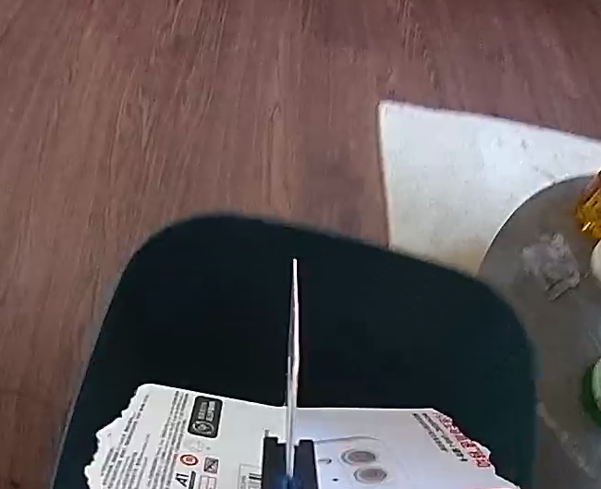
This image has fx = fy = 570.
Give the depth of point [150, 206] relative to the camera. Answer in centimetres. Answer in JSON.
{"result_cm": 63.1}
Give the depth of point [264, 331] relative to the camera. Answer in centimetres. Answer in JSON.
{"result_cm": 38.8}
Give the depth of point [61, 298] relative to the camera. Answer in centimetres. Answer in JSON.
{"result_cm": 56.5}
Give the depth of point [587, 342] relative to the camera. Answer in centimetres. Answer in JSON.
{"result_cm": 45.4}
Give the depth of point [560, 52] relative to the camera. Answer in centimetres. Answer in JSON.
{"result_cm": 88.9}
